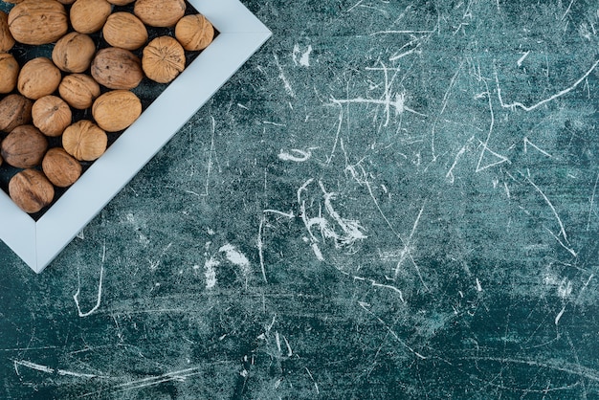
How far off is the dark brown walnut at x=117, y=68 from whoever took this picture? Report lengths in millimeters. Number only. 682
How wide is the dark brown walnut at x=117, y=68 where the fingers would close on it? Report lengths in millimeters. Number only. 33
Quick check: width of the light brown walnut at x=116, y=110? Report lengths in millimeters. Number only. 32
Compute the norm of the vector from the light brown walnut at x=116, y=110 to the dark brown walnut at x=117, y=68. Report lengths in millimeters. Number only. 34
please estimate depth for the light brown walnut at x=116, y=110
Report lengths in millimeters. Number only. 684
